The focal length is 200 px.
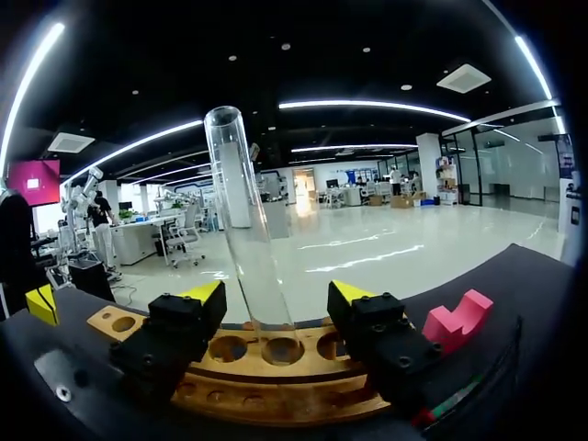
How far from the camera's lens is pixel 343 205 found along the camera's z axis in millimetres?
5833

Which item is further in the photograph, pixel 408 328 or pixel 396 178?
pixel 396 178

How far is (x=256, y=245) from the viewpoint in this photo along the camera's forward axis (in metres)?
0.102

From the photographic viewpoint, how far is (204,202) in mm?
5262

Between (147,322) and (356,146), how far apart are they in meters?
5.946

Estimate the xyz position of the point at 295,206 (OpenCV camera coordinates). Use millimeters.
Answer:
(378, -218, 5523)

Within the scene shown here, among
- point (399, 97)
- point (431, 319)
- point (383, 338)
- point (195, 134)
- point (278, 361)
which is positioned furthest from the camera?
point (195, 134)

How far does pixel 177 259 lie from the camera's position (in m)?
2.766

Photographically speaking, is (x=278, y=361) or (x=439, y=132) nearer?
(x=278, y=361)

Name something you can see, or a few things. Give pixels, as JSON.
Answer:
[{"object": "clear glass test tube", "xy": [245, 220]}, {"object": "pale wooden rack", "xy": [276, 384]}]

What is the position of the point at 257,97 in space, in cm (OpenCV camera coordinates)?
(-43.3, -206.7, 300.0)

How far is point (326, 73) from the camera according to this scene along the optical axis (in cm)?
244.3

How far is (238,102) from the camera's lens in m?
3.037

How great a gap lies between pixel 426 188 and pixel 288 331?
21.860 feet

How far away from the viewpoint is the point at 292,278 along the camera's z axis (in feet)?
6.932

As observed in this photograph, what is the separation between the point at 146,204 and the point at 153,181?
2.581 ft

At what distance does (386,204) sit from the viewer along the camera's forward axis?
18.496 feet

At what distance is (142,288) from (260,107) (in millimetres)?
3583
